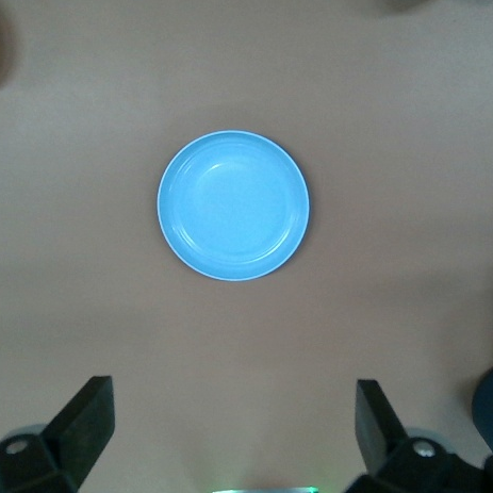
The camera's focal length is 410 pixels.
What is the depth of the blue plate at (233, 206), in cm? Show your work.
Real size ≈ 20.0 cm
Edge pixels: (179, 152), (286, 259)
Size in the image = √((286 − 179)² + (259 − 152)²) = 151 px
Depth = focal length × real size ÷ size in the image = 410 × 20.0 ÷ 151 = 54.3 cm
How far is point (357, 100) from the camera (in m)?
0.528
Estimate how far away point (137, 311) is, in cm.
60.1
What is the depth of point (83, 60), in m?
0.525
